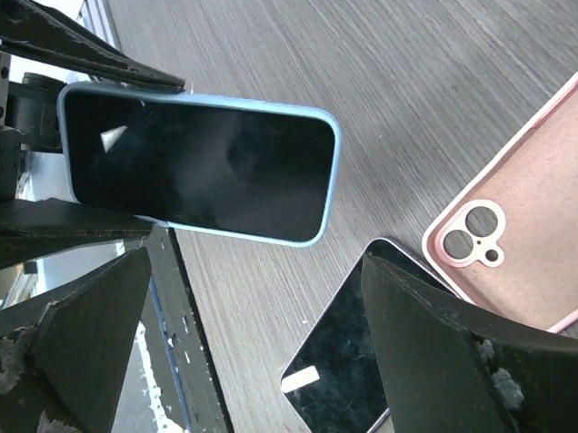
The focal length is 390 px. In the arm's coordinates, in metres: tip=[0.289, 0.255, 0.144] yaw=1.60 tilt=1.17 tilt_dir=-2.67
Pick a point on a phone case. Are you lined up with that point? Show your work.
Phone case: pixel (554, 258)
Going straight down, the gripper lands at: (407, 260)
Error right in the image ≈ 0.074 m
Error up in the image ≈ 0.002 m
Image right, in the arm's axes = (cos(yaw), sin(yaw)) = (cos(1.60), sin(1.60)) = (-0.029, 1.000)
Image up, in the arm's axes = (-sin(yaw), cos(yaw)) = (-1.000, -0.029)
Move = error right × image right + error up × image up = 0.074 × (-0.029, 1.000) + 0.002 × (-1.000, -0.029) = (-0.004, 0.074) m
Goal = tip + move = (0.289, 0.255) + (-0.004, 0.074) = (0.285, 0.329) m
Length of the move = √((-0.004)² + 0.074²) = 0.074 m
Lined up (within 0.02 m)? 0.074 ≥ 0.02, so no
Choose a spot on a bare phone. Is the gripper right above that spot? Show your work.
Bare phone: pixel (332, 389)
Going straight down, the gripper lands at: (407, 260)
Error right in the image ≈ -0.056 m
Error up in the image ≈ -0.088 m
Image right, in the arm's axes = (cos(yaw), sin(yaw)) = (cos(1.60), sin(1.60)) = (-0.029, 1.000)
Image up, in the arm's axes = (-sin(yaw), cos(yaw)) = (-1.000, -0.029)
Move = error right × image right + error up × image up = -0.056 × (-0.029, 1.000) + (-0.088) × (-1.000, -0.029) = (0.090, -0.053) m
Goal = tip + move = (0.289, 0.255) + (0.090, -0.053) = (0.379, 0.202) m
Length of the move = √(0.090² + (-0.053)²) = 0.104 m
Lined up (within 0.02 m)? 0.104 ≥ 0.02, so no
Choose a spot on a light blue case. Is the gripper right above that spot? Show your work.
Light blue case: pixel (89, 87)
Going straight down, the gripper lands at: (407, 260)
Error right in the image ≈ -0.086 m
Error up in the image ≈ 0.086 m
Image right, in the arm's axes = (cos(yaw), sin(yaw)) = (cos(1.60), sin(1.60)) = (-0.029, 1.000)
Image up, in the arm's axes = (-sin(yaw), cos(yaw)) = (-1.000, -0.029)
Move = error right × image right + error up × image up = -0.086 × (-0.029, 1.000) + 0.086 × (-1.000, -0.029) = (-0.084, -0.088) m
Goal = tip + move = (0.289, 0.255) + (-0.084, -0.088) = (0.205, 0.167) m
Length of the move = √((-0.084)² + (-0.088)²) = 0.122 m
Lined up (within 0.02 m)? 0.122 ≥ 0.02, so no
